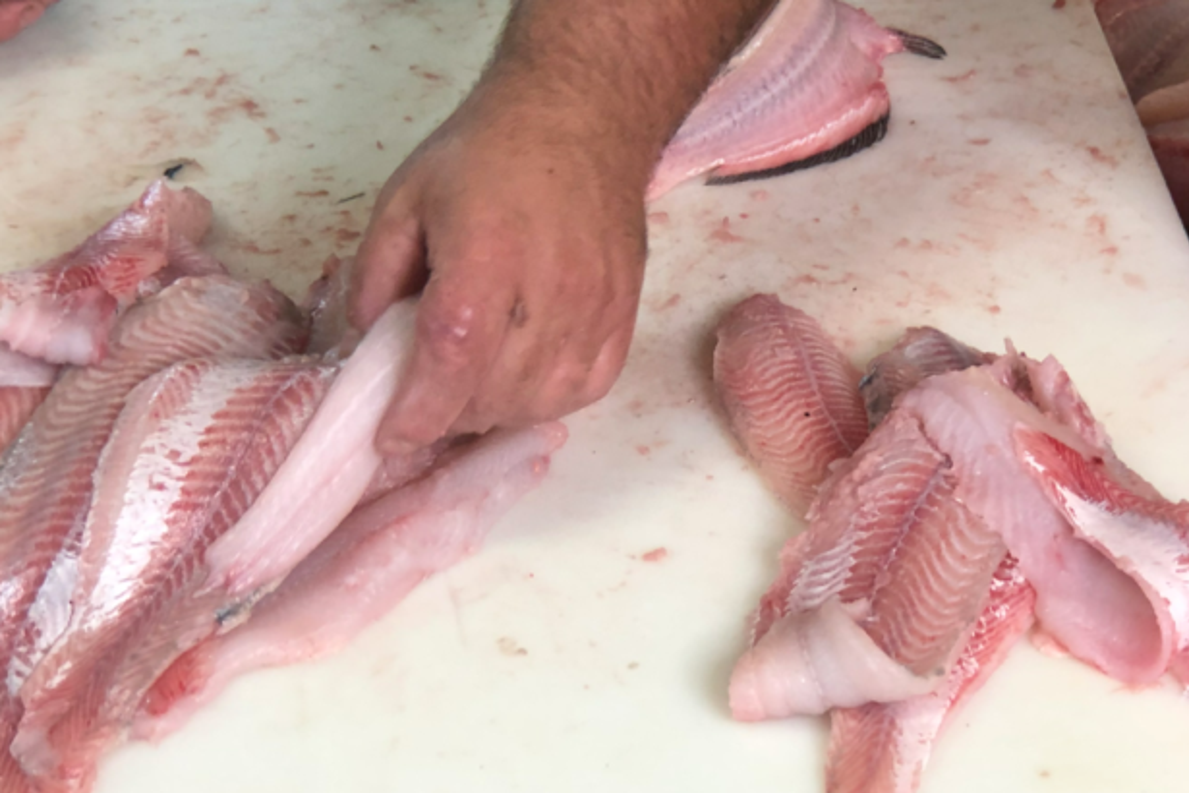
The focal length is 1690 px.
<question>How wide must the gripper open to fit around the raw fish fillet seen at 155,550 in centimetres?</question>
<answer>5.6 cm</answer>
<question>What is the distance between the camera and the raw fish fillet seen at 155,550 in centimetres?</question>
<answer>59.2 cm</answer>
